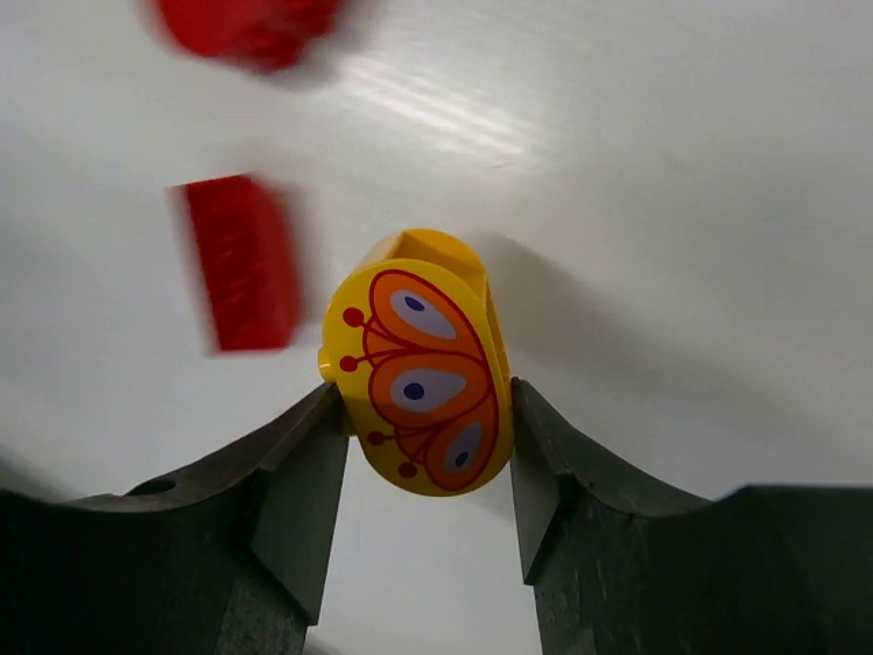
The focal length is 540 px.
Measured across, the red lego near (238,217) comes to 3 centimeters.
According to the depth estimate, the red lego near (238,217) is 18 centimeters from the camera.
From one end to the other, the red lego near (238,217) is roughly 6 centimeters.
